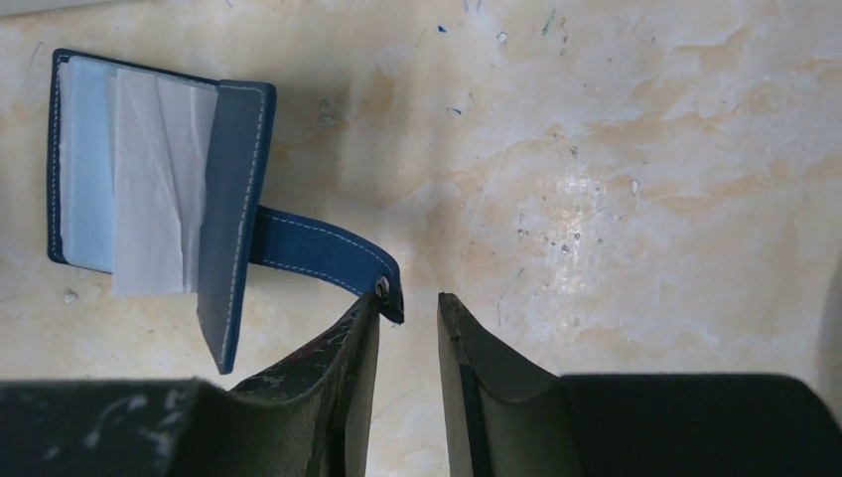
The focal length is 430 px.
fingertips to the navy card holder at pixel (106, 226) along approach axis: 2.2 inches.
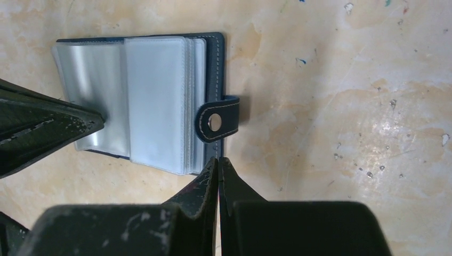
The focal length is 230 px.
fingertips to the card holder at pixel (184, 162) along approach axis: 0.3 inches.
